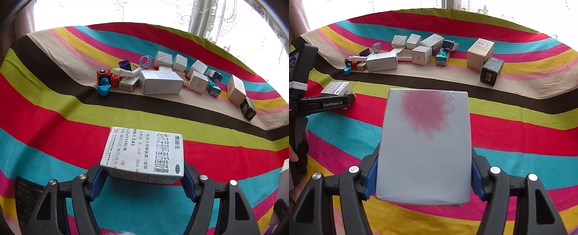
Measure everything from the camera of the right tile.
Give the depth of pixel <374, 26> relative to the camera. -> Estimated at 16.0 inches.
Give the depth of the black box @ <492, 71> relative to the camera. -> Estimated at 10.6 inches.
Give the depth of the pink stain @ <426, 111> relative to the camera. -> Estimated at 4.0 inches.
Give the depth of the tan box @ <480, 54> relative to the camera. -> Estimated at 11.8 inches.
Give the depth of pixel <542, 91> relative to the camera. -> Estimated at 10.4 inches.
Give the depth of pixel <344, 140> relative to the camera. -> Estimated at 7.6 inches.
